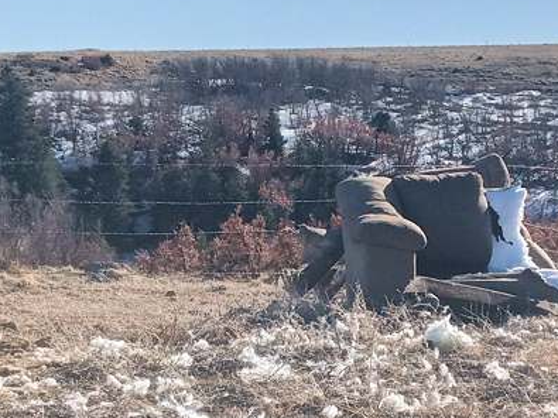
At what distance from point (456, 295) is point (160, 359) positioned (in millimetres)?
2105

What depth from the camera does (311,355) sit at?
4810 millimetres

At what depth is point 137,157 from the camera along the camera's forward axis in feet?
101

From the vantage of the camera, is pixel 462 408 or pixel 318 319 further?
pixel 318 319

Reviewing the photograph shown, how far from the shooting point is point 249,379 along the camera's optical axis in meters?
4.41

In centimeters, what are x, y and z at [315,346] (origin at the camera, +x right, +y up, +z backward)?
(21, -77, -489)

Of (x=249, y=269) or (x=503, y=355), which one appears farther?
(x=249, y=269)

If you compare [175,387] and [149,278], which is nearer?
[175,387]

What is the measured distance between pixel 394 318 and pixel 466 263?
1.47 meters

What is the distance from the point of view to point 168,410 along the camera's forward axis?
160 inches

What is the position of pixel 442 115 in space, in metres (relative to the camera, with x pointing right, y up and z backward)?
(6.69, 3.83, -35.93)

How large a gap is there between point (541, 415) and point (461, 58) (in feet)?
176

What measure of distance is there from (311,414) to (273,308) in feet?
7.17

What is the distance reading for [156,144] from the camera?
102 feet

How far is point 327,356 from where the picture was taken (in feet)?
15.7

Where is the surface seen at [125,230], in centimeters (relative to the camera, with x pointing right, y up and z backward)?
(-445, -64, -2593)

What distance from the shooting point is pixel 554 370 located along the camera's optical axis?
14.7ft

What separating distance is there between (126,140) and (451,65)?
2517 centimetres

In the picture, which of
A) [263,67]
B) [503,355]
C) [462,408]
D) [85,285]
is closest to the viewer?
[462,408]

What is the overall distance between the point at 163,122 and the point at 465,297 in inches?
1097

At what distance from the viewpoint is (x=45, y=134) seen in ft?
101

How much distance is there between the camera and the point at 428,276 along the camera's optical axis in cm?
660

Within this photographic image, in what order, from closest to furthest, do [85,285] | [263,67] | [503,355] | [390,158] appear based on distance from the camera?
[503,355]
[85,285]
[390,158]
[263,67]
